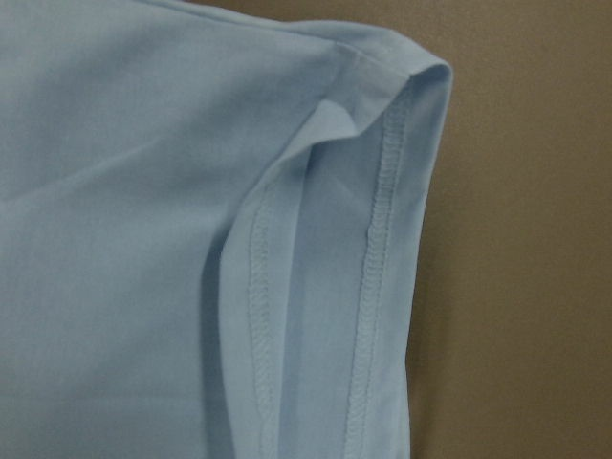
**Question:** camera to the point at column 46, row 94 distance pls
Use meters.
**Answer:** 0.16 m

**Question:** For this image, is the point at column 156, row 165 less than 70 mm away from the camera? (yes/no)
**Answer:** No

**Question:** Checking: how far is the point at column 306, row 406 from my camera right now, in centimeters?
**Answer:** 17 cm

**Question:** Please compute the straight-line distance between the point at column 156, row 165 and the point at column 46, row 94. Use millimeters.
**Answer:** 45 mm

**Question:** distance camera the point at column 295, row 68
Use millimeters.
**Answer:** 170 mm

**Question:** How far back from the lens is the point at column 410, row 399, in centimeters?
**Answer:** 18 cm

